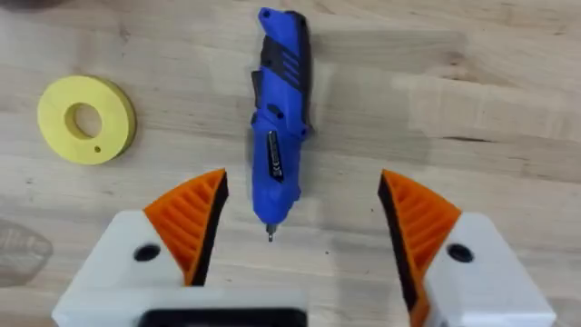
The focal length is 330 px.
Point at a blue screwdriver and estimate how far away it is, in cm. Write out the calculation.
Position in the image: (283, 76)
Edge pixels: (251, 124), (308, 125)
Apparent size = sqrt((308 - 251)^2 + (125 - 124)^2) = 57 px
True size ≈ 5.4 cm
Depth = focal length * true size / apparent size = 330 * 5.4 / 57 = 31.3 cm
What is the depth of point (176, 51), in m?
0.330
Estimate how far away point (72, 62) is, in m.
0.332
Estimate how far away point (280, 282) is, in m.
0.396
